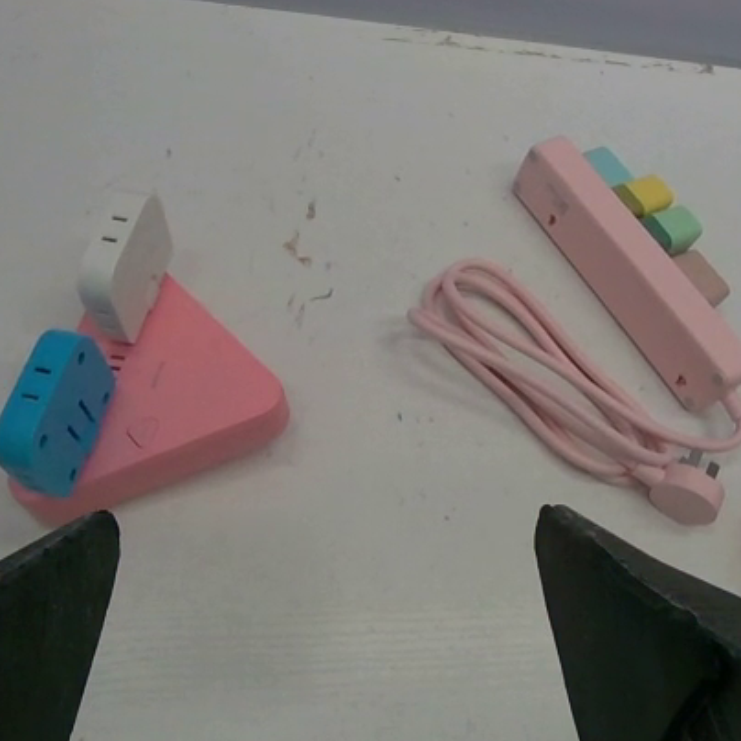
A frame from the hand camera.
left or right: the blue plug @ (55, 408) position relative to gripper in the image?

left

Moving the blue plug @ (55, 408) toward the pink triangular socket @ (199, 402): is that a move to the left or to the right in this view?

right

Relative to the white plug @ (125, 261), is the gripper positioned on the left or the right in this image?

right

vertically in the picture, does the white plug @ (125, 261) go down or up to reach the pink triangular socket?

down

